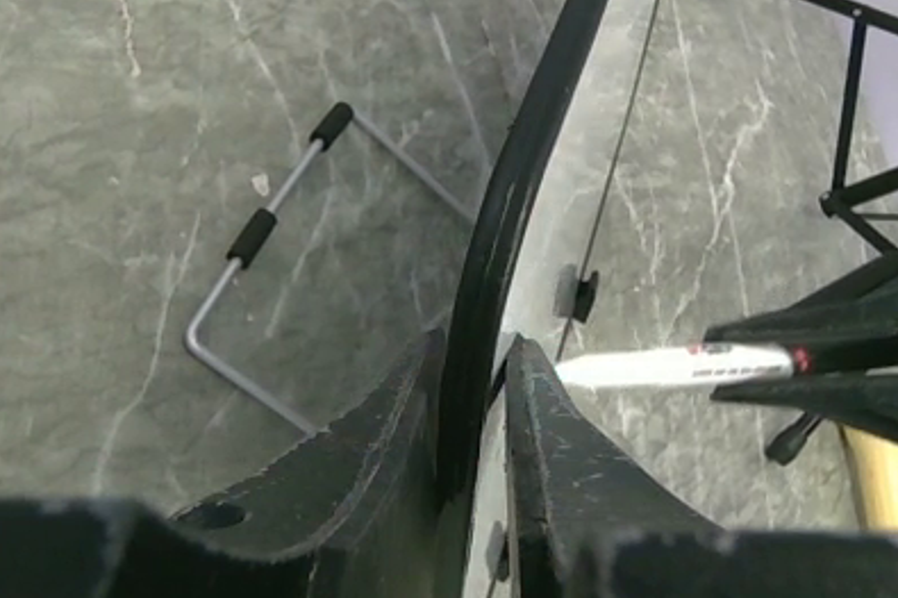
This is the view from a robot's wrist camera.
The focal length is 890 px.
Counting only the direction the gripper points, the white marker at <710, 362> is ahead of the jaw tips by 44 millimetres.
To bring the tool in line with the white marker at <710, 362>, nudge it right.
